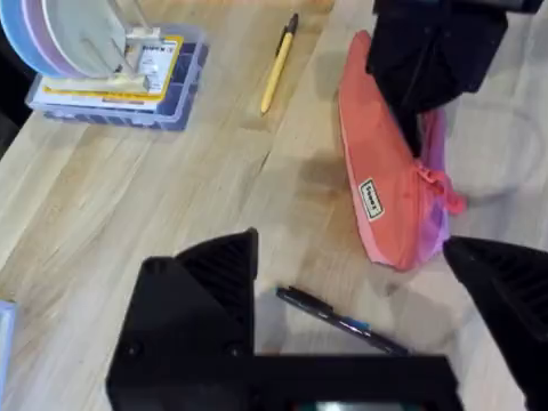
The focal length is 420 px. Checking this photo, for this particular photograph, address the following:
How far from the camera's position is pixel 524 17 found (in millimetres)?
496

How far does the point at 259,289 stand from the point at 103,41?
31.8cm

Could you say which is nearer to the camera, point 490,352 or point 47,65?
point 490,352

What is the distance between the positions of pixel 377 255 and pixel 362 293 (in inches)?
1.58

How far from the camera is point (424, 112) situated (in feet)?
1.165

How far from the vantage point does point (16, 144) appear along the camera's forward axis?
1.671 feet

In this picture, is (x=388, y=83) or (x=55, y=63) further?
(x=55, y=63)

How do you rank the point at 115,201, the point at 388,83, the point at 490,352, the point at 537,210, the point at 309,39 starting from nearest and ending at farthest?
the point at 388,83 → the point at 490,352 → the point at 537,210 → the point at 115,201 → the point at 309,39

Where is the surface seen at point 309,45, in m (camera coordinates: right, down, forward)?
(0.044, -0.197, 0.515)

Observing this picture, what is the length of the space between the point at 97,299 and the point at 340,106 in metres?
0.318

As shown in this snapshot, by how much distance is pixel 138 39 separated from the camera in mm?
486

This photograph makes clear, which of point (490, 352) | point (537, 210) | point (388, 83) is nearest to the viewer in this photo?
point (388, 83)

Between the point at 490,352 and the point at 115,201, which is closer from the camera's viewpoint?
the point at 490,352

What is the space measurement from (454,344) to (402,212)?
0.431ft

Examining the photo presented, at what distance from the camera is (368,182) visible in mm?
385

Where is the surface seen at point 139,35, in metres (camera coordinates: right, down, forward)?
(-0.157, -0.199, 0.484)

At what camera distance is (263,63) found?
20.19 inches

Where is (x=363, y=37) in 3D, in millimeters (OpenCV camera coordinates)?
(86, -161, 404)

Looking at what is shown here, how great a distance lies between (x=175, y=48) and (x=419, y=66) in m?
0.295

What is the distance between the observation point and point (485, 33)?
288 mm

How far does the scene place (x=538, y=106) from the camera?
17.74 inches

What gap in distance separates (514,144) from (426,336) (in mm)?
219

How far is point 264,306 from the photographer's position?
1.317 ft
